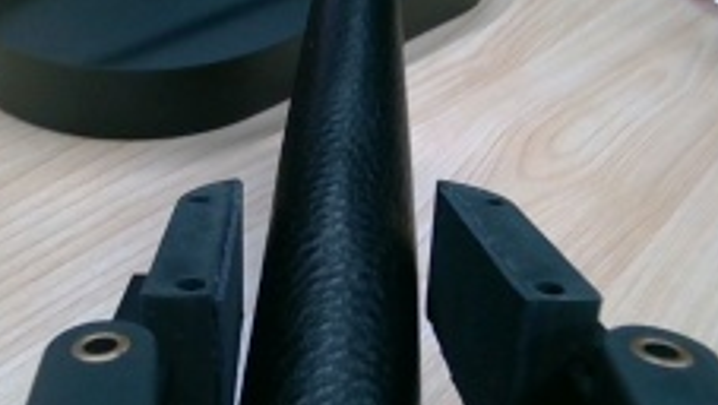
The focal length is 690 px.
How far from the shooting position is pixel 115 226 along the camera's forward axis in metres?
0.213

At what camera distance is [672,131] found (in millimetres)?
304

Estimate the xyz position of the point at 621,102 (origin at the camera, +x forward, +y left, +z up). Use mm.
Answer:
(317, -113, 44)

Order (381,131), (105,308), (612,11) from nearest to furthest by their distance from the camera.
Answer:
(381,131)
(105,308)
(612,11)

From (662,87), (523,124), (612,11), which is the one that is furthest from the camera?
(612,11)

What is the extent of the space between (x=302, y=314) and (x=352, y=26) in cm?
10.4

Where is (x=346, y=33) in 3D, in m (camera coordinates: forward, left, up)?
(0.172, 0.004, 0.042)

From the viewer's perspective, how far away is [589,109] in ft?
1.012

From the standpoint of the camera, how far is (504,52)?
33.9 centimetres

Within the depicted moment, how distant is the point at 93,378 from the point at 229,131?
205 millimetres

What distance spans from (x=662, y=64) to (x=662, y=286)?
15.9cm

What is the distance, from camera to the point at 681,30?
1.263 ft

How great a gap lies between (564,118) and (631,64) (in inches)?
2.78

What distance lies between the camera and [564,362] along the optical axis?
78 millimetres

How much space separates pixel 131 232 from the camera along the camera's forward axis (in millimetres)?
212

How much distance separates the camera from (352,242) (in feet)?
0.317

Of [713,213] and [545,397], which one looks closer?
[545,397]

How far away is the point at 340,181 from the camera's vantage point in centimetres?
11.1

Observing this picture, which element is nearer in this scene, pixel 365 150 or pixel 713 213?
pixel 365 150

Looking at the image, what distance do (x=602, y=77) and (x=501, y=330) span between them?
0.279 meters

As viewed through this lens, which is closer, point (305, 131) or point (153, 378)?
point (153, 378)

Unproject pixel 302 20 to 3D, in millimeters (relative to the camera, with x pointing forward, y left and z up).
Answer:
(337, 29, 90)

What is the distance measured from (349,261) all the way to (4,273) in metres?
0.142
